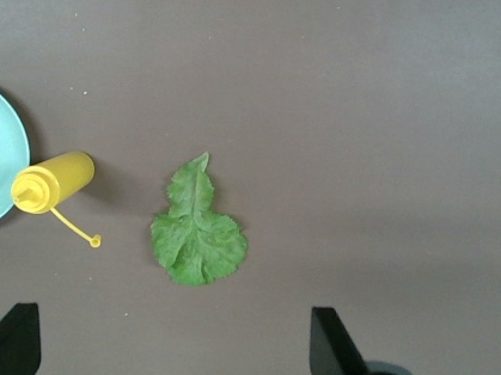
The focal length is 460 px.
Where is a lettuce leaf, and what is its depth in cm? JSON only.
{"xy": [199, 231], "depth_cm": 58.5}
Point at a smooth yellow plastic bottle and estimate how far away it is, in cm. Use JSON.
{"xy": [54, 183], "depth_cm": 44.8}
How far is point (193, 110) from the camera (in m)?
0.578
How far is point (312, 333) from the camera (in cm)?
14.4
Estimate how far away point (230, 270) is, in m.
0.598
